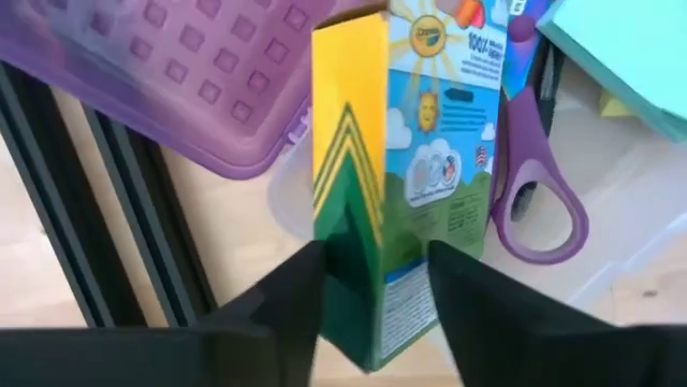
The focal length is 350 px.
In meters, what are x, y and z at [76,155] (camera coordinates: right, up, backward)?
(-0.149, 0.023, -0.190)

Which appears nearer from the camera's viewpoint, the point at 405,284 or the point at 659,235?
the point at 405,284

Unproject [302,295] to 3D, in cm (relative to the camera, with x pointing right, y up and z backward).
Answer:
(-1.0, -2.1, -7.6)

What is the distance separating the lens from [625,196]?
156 mm

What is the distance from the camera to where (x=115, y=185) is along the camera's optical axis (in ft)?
0.58

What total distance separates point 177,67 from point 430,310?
142 mm

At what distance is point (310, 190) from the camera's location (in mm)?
168

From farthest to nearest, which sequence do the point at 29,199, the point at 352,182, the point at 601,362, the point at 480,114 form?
the point at 29,199 → the point at 480,114 → the point at 352,182 → the point at 601,362

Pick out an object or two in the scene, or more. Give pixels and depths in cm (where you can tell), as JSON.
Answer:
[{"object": "purple-handled scissors", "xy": [534, 183]}, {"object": "crayon box", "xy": [413, 173], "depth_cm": 9.2}]

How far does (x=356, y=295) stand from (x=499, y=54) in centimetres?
8.9

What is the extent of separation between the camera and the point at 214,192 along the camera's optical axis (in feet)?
0.62

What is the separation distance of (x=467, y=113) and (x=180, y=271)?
0.531ft

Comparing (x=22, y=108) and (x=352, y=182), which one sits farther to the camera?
(x=22, y=108)

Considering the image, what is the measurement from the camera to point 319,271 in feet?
0.30

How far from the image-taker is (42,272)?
0.20m

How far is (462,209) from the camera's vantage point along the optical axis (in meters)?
0.12

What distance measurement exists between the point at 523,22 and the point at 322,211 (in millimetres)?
100

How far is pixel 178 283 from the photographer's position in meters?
0.18
